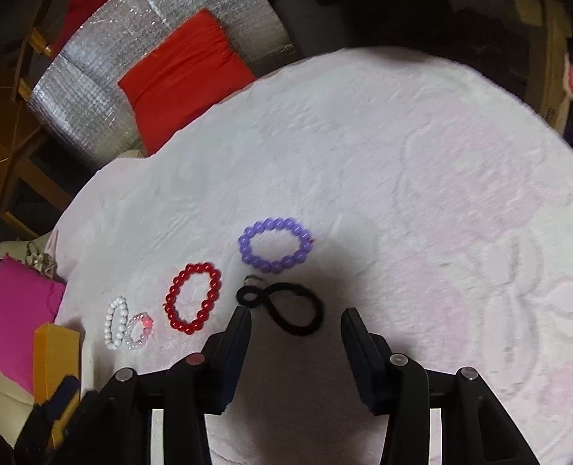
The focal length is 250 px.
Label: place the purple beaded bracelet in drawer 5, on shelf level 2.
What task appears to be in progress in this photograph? The gripper appears to be positioned to pick up one of the small loop-shaped accessories from the white cloth.
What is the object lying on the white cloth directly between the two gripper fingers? A black hair tie or cord loop
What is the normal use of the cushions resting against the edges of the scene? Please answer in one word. Comfort
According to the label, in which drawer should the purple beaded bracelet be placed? The purple beaded bracelet should be placed in drawer 5.
Could you estimate how far the point seen at (409,165) is from the camera (mm)? The estimated depth of the point seen at (409,165) from the camera is 178 mm.
Taking depth into account, what's the distance between the spot at (327,193) and the spot at (185,189) (mm)? The direct distance between the spot at (327,193) and the spot at (185,189) works out to 209 mm.
Determine the distance from the point seen at (409,165) to the spot at (407,386). (in mm) Straight-line distance, the point seen at (409,165) to the spot at (407,386): 168 mm.
